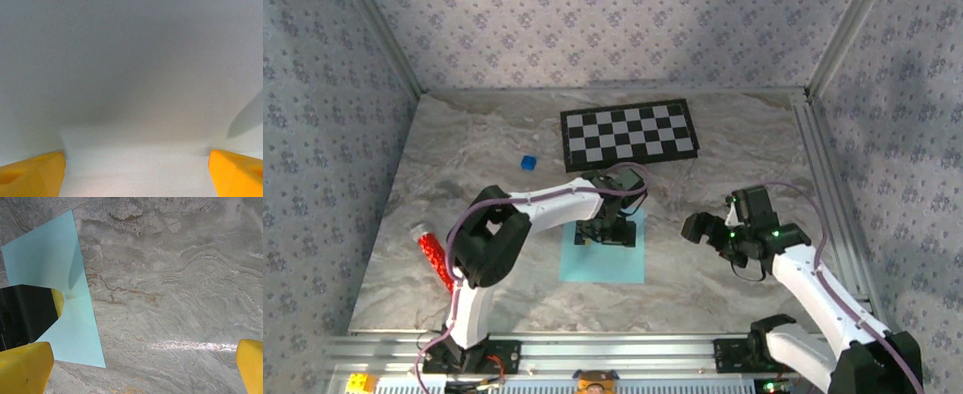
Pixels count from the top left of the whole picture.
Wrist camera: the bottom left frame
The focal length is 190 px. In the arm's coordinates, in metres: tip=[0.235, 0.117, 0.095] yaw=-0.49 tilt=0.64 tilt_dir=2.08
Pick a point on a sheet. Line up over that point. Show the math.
Sheet: pixel (45, 263)
Where the gripper would land: (195, 309)
Offset right in the picture ≈ -0.212 m
Offset up in the picture ≈ 0.040 m
Picture right, in the arm's axes = (cos(yaw), sin(yaw)) = (cos(-0.49), sin(-0.49)) = (0.882, -0.471)
Picture up, in the arm's axes = (-sin(yaw), cos(yaw)) = (0.471, 0.882)
Move = offset right * picture right + offset up * picture up = -0.212 * (0.882, -0.471) + 0.040 * (0.471, 0.882) = (-0.168, 0.135) m
New position = tip + move = (0.235, 0.117) + (-0.168, 0.135) = (0.067, 0.252) m
Length of the move = sqrt((-0.168)^2 + 0.135^2) = 0.216 m
Already lined up (within 0.02 m)? 0.216 >= 0.02, so no
